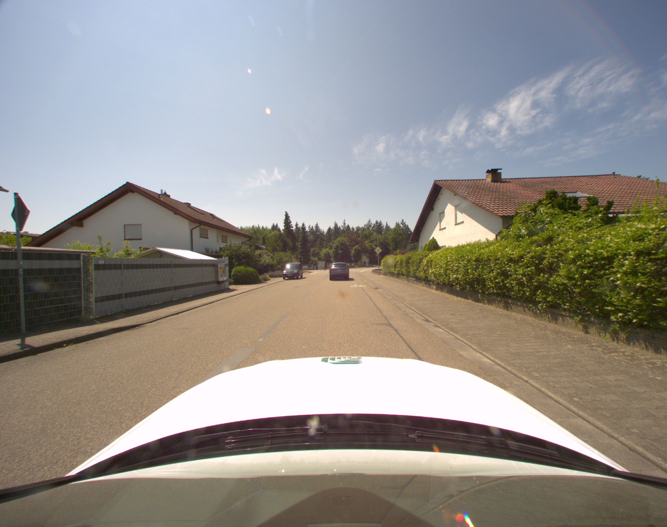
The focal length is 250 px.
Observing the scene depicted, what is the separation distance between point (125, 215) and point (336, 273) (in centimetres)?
1805

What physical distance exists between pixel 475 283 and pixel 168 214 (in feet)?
74.4

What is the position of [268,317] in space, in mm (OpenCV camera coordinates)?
(-2023, 1583, 7216)

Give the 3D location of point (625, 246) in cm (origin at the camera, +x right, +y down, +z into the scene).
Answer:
(436, -24, 379)

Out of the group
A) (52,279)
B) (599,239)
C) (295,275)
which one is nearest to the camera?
(599,239)

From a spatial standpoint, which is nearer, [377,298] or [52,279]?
[52,279]

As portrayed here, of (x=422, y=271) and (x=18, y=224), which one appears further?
(x=422, y=271)

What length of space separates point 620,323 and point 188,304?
12511 mm

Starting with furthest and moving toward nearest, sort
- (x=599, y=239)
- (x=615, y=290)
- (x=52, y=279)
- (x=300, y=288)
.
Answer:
1. (x=300, y=288)
2. (x=52, y=279)
3. (x=599, y=239)
4. (x=615, y=290)

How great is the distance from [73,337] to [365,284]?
1422 centimetres

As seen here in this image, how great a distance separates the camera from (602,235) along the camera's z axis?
4.66m

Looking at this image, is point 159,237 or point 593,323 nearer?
point 593,323

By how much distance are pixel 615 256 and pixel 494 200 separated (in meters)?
11.8

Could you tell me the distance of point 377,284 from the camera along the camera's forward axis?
16.9m

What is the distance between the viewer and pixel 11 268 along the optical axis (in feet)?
19.3

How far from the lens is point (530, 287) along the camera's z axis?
267 inches

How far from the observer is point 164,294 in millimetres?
10696

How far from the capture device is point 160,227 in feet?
67.5

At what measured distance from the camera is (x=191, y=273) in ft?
41.4

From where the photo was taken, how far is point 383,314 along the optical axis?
7.40 m

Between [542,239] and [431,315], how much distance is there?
3.21 metres

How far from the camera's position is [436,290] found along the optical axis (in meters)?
11.9

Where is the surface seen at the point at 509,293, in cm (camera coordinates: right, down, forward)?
(458, 83, 666)
